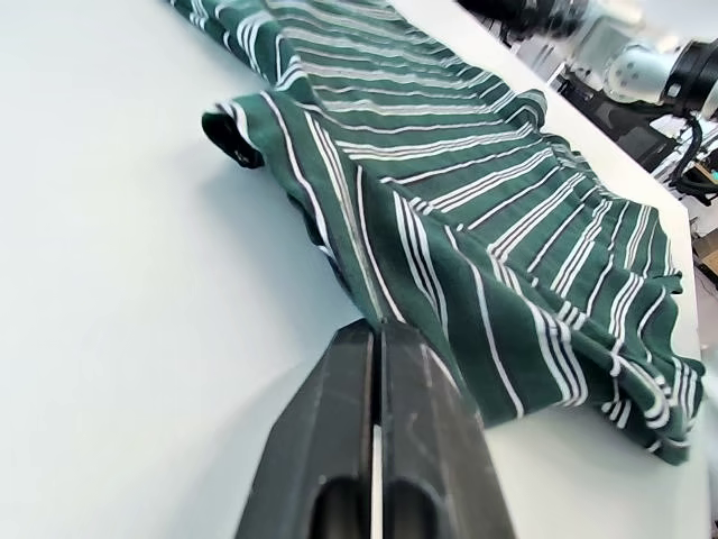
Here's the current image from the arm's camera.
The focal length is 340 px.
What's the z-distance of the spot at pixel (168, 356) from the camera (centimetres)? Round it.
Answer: Looks like 9 cm.
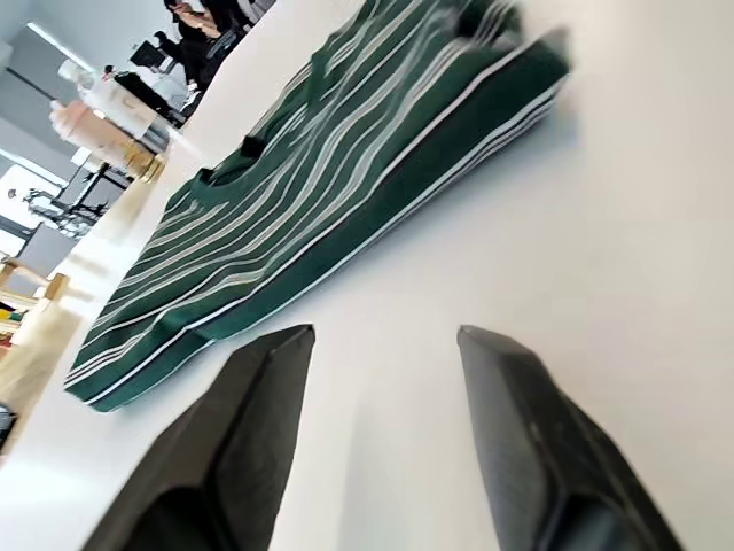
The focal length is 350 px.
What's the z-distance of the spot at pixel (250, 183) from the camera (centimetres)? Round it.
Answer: Looks like 29 cm.
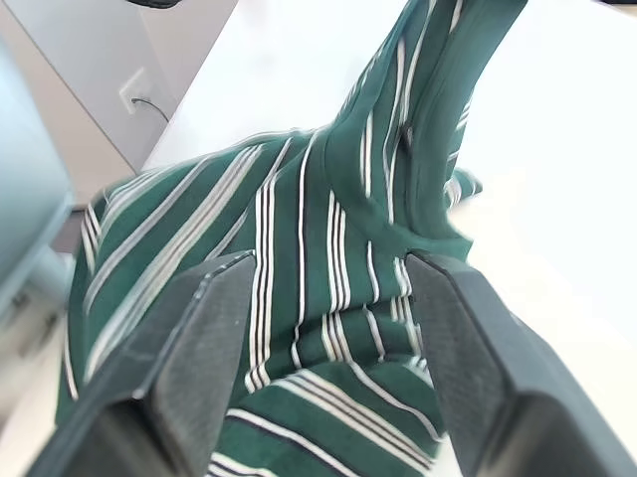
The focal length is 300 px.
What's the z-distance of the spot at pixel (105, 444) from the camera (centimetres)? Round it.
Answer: Looks like 5 cm.
